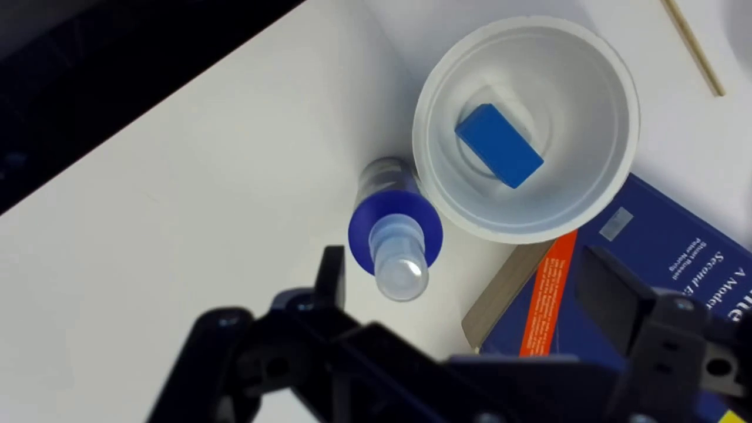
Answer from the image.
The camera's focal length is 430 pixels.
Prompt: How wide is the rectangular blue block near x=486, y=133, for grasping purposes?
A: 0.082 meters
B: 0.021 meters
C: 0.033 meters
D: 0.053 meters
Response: C

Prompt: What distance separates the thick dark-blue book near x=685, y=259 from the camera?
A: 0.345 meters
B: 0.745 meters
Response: A

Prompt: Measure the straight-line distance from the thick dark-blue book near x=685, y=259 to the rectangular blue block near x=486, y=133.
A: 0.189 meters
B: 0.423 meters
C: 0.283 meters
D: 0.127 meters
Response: A

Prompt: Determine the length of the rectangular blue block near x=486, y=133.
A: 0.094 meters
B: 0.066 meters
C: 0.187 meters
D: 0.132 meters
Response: B

